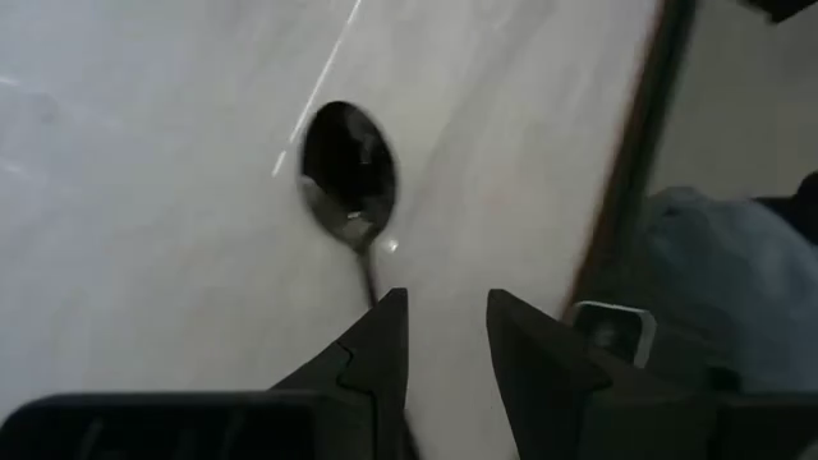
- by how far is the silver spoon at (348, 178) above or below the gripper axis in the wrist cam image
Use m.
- Target offset 0.020m up.
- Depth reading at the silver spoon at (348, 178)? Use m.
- It's roughly 0.164m from the lens.
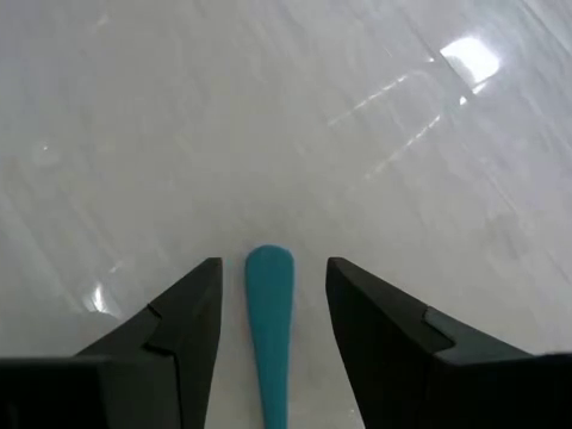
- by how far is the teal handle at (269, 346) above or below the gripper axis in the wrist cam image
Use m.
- Target offset 0.035m down.
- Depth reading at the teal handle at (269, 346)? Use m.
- It's roughly 0.134m from the lens.
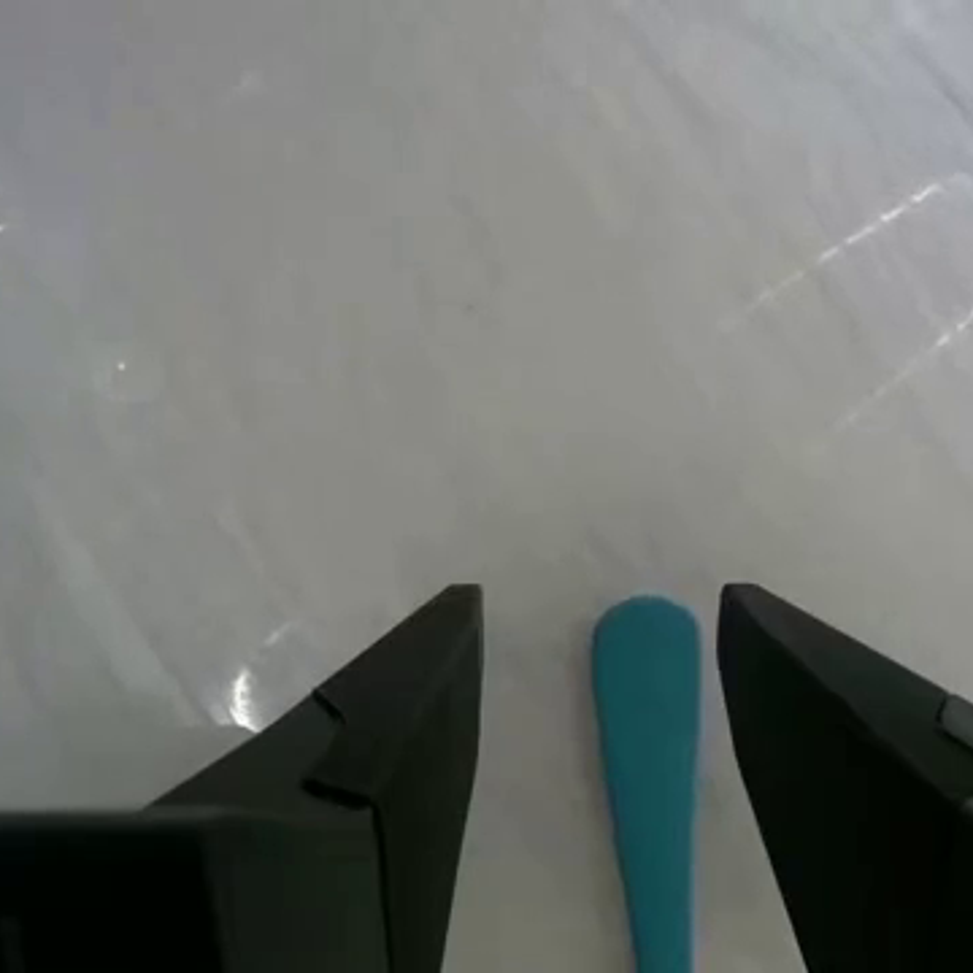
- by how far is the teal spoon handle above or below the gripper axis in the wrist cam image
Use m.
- Target offset 0.030m down.
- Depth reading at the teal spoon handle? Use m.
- It's roughly 0.139m from the lens.
